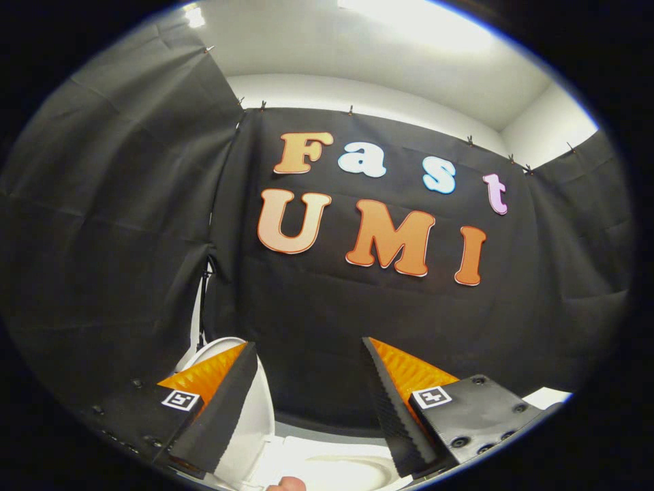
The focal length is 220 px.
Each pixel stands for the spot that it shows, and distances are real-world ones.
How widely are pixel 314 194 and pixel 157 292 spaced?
0.964 meters

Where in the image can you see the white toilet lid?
[256,416]

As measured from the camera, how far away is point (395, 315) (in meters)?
0.988

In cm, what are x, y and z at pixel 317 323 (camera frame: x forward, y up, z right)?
(101.0, -42.8, -4.0)

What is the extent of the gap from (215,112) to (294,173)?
29.15 inches

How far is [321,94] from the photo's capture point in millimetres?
1394

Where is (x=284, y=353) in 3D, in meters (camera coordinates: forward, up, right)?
(1.001, -0.631, -0.210)

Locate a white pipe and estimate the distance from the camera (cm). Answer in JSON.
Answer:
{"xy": [196, 318], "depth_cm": 103.9}

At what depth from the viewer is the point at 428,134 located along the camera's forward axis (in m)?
1.220

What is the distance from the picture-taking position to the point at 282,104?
139.4 cm

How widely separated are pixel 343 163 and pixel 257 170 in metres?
0.508

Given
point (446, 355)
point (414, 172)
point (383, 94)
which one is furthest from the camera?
point (383, 94)

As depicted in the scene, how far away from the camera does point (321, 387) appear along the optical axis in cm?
95.2

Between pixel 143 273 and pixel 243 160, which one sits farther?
pixel 243 160

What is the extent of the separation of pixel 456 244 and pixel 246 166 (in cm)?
129.6

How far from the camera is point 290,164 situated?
1.201 meters

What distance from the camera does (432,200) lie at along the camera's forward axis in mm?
1091

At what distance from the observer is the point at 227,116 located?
45.58 inches

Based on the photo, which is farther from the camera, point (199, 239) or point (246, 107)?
point (246, 107)
